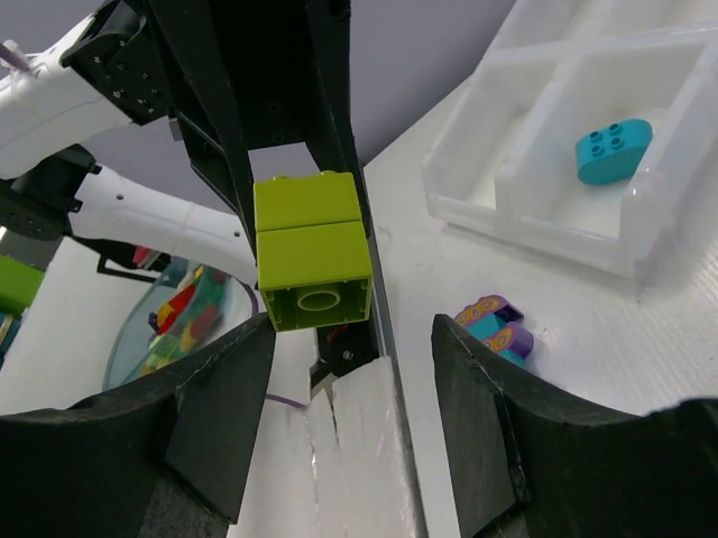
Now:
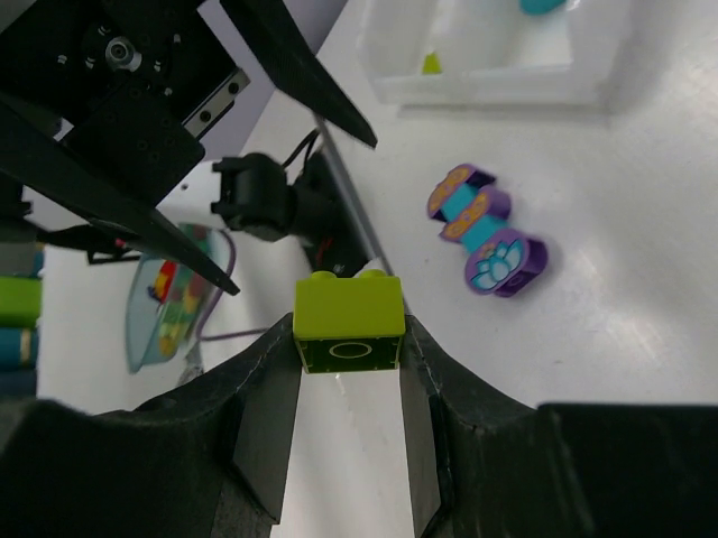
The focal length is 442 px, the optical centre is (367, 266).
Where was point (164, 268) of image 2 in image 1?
[174, 301]
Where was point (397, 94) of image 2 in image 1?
[448, 214]
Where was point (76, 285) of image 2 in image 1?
[77, 288]
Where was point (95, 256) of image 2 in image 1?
[108, 264]
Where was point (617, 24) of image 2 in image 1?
[663, 216]
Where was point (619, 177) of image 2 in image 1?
[642, 352]
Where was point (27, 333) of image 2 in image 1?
[9, 319]
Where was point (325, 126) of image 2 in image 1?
[371, 218]
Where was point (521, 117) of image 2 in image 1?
[558, 268]
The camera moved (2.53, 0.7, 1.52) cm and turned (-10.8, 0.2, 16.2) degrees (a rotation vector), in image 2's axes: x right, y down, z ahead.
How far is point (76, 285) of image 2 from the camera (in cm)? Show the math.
In image 1: (77, 288)
Lens distortion: small
With the camera's turn undone = (77, 288) rotated by (10.8, -0.2, -16.2) degrees = (83, 286)
Parallax in x = 83 - 76 = 7 px, too small to triangulate
Depth: about 202.8 cm
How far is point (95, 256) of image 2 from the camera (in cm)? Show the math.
In image 1: (108, 264)
Lens distortion: small
With the camera's turn undone = (108, 264) rotated by (10.8, -0.2, -16.2) degrees = (103, 254)
Parallax in x = 103 - 95 = 8 px, too small to triangulate
Depth: about 171.3 cm
